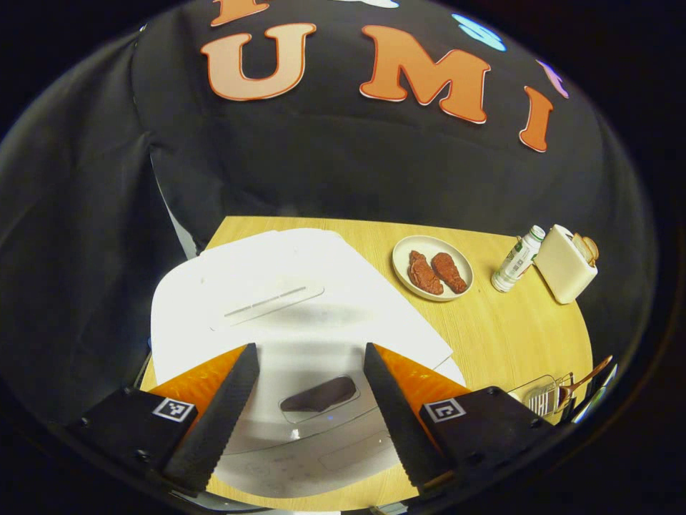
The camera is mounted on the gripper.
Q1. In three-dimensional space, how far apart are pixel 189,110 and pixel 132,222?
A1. Approximately 45.1 cm

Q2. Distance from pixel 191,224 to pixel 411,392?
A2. Approximately 95.8 cm

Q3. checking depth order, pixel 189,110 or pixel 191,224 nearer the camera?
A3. Pixel 189,110

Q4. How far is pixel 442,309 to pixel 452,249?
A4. Approximately 18.6 cm

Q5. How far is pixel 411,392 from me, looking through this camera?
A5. Approximately 9.5 cm

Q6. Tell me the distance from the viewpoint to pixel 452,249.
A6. Approximately 52.0 cm

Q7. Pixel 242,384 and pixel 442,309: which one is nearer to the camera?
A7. Pixel 242,384

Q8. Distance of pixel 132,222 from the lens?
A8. Approximately 49.3 cm

